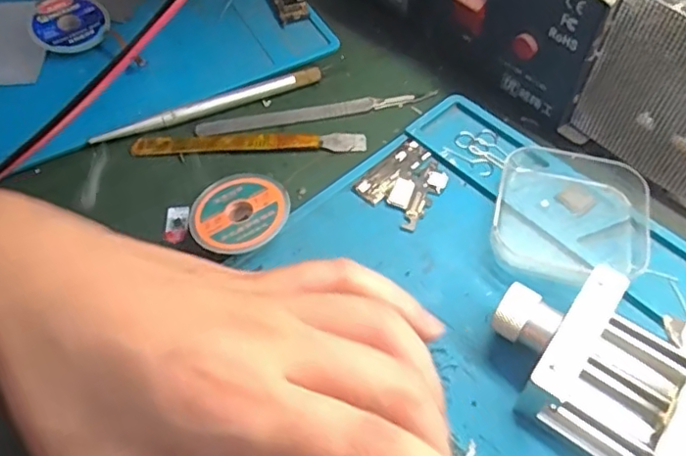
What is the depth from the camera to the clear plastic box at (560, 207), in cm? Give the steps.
Edges: (492, 217), (650, 217)
Actual size across the line of sight ≈ 7.1 cm
Size in the image = 650 - 492 = 158 px
Focal length ≈ 610 px
Depth = focal length * actual size / size in the image = 610 * 7.1 / 158 = 27.4 cm
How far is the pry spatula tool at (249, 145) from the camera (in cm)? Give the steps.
Edges: (130, 146), (367, 140)
Actual size across the line of sight ≈ 12.2 cm
Size in the image = sqrt((367 - 130)^2 + (146 - 140)^2) = 237 px
Depth = focal length * actual size / size in the image = 610 * 12.2 / 237 = 31.4 cm
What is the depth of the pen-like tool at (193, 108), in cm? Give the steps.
Edges: (88, 144), (322, 73)
Actual size across the line of sight ≈ 13.2 cm
Size in the image = sqrt((322 - 88)^2 + (144 - 73)^2) = 245 px
Depth = focal length * actual size / size in the image = 610 * 13.2 / 245 = 32.9 cm
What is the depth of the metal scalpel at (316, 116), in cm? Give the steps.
Edges: (193, 131), (436, 94)
Actual size across the line of sight ≈ 13.2 cm
Size in the image = sqrt((436 - 193)^2 + (131 - 94)^2) = 246 px
Depth = focal length * actual size / size in the image = 610 * 13.2 / 246 = 32.7 cm
